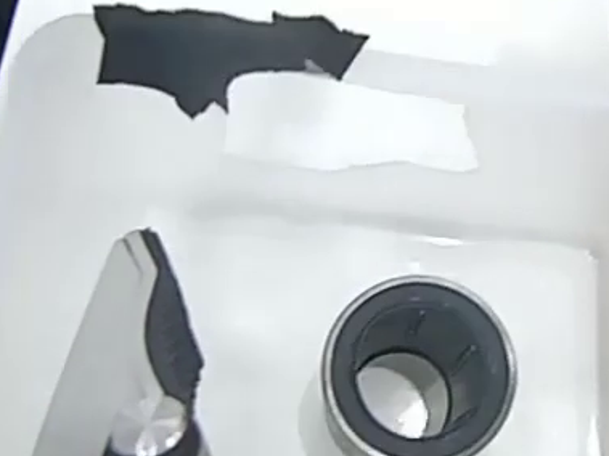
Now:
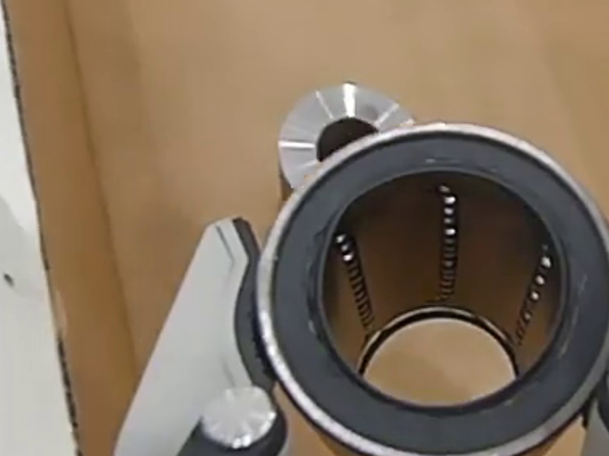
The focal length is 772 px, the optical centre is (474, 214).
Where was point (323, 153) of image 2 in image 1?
out of view
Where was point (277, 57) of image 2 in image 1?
out of view
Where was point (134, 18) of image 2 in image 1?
out of view
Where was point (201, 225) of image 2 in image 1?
out of view
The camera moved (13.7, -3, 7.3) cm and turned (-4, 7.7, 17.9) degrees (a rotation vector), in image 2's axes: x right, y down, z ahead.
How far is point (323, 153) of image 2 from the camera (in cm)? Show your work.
Same point in image 1: out of view, so can't triangulate
Depth ≈ 20.4 cm
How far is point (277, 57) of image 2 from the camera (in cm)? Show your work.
Same point in image 1: out of view, so can't triangulate
Depth ≈ 25.8 cm
